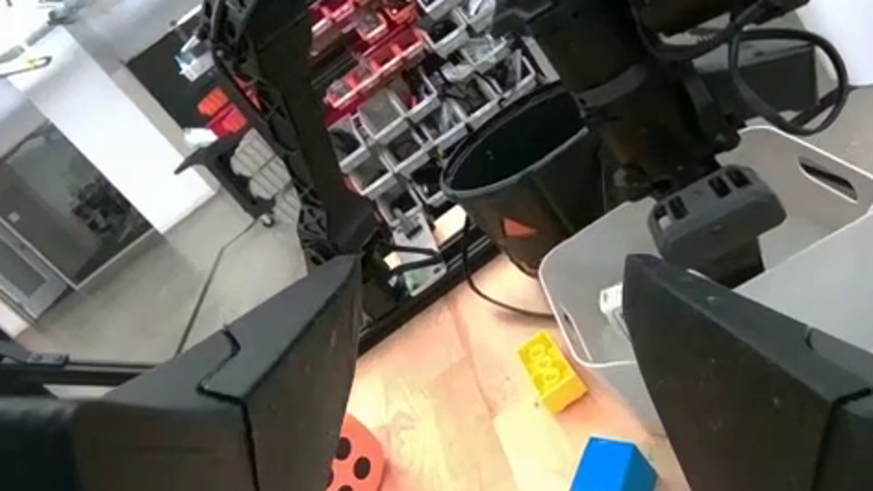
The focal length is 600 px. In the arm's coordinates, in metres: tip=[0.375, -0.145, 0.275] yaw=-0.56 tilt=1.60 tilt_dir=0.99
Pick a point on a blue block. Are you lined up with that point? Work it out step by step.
Blue block: at (612, 477)
Going straight down, the gripper lands: below the picture
Gap right in the picture ≈ -0.043 m
Gap up in the picture ≈ 0.168 m
Picture right, in the arm's axes = (cos(yaw), sin(yaw)) = (cos(-0.56), sin(-0.56)) = (0.847, -0.531)
Picture up, in the arm's axes = (-sin(yaw), cos(yaw)) = (0.531, 0.847)
Move = gap right · picture right + gap up · picture up = -0.043 · (0.847, -0.531) + 0.168 · (0.531, 0.847) = (0.053, 0.165) m
New position = tip + move = (0.375, -0.145) + (0.053, 0.165) = (0.428, 0.020) m
Length of the move = √(0.053² + 0.165²) = 0.173 m
Lined up (within 0.02 m)? 0.173 ≥ 0.02, so no
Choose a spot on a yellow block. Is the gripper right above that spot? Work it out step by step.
Yellow block: at (560, 386)
Going straight down, the gripper lands: below the picture
Gap right in the picture ≈ -0.057 m
Gap up in the picture ≈ 0.264 m
Picture right, in the arm's axes = (cos(yaw), sin(yaw)) = (cos(-0.56), sin(-0.56)) = (0.847, -0.531)
Picture up, in the arm's axes = (-sin(yaw), cos(yaw)) = (0.531, 0.847)
Move = gap right · picture right + gap up · picture up = -0.057 · (0.847, -0.531) + 0.264 · (0.531, 0.847) = (0.092, 0.254) m
New position = tip + move = (0.375, -0.145) + (0.092, 0.254) = (0.467, 0.109) m
Length of the move = √(0.092² + 0.254²) = 0.270 m
Lined up (within 0.02 m)? 0.270 ≥ 0.02, so no
